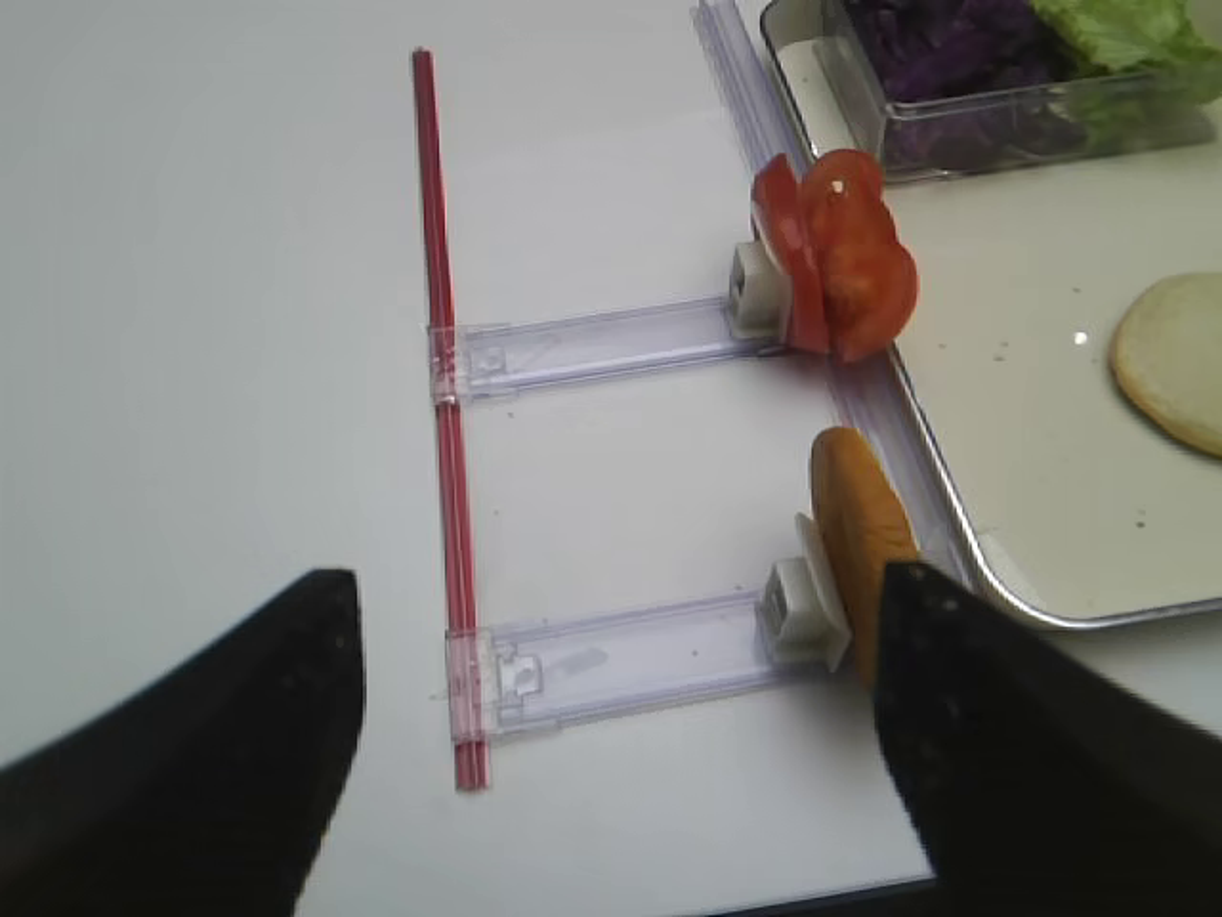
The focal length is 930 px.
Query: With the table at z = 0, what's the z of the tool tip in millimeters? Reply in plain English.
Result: The fingertips are 214 millimetres off the table.
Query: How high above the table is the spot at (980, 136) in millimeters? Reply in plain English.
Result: The spot at (980, 136) is 24 millimetres above the table.
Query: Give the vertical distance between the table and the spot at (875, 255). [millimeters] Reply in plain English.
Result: Measured up from the table, the spot at (875, 255) is at 50 millimetres.
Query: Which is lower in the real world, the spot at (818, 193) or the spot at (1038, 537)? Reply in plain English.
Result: The one that's lower is the spot at (1038, 537).
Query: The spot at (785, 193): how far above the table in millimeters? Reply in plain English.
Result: The spot at (785, 193) is 57 millimetres above the table.
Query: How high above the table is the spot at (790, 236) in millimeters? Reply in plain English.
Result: The spot at (790, 236) is 57 millimetres above the table.
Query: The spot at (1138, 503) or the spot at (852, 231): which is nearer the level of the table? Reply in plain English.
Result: Of the spot at (1138, 503) and the spot at (852, 231), the spot at (1138, 503) is lower.
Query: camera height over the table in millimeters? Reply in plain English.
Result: The camera is 331 millimetres above the table.
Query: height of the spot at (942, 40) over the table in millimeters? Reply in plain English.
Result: Relative to the table, the height of the spot at (942, 40) is 31 millimetres.
